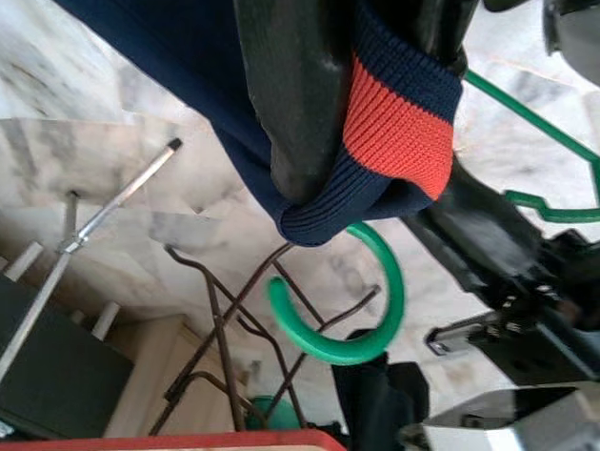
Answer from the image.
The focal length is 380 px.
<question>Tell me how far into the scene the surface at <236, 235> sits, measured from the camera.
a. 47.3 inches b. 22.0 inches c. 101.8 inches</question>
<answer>a. 47.3 inches</answer>
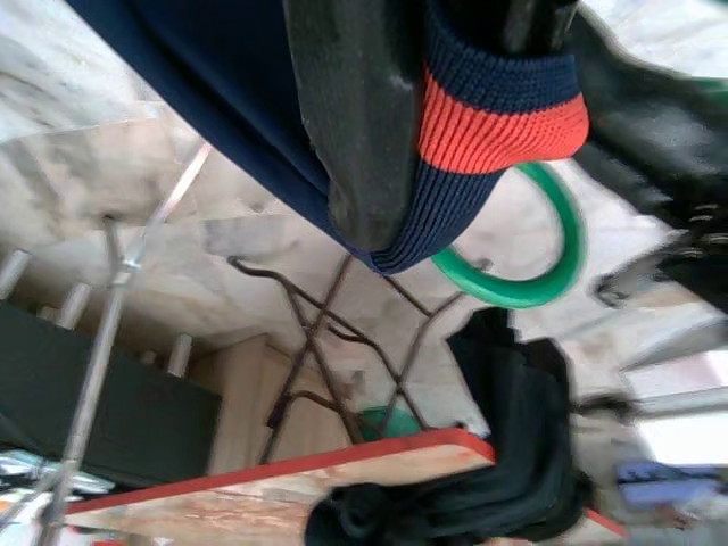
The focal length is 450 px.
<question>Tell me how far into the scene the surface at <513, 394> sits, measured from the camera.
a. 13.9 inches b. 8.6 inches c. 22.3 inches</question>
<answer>c. 22.3 inches</answer>
